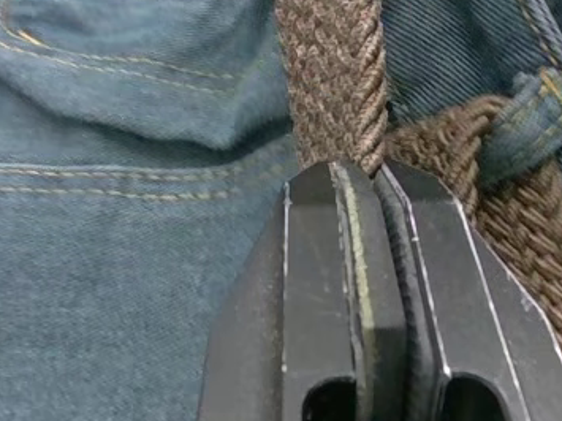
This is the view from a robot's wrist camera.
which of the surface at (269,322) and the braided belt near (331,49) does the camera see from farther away braided belt near (331,49)
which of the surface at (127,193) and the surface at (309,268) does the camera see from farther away surface at (127,193)
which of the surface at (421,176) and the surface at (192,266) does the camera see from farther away surface at (192,266)
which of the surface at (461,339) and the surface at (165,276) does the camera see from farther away surface at (165,276)
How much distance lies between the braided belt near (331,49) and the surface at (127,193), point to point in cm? 8.4
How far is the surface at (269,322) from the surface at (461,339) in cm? 1.9
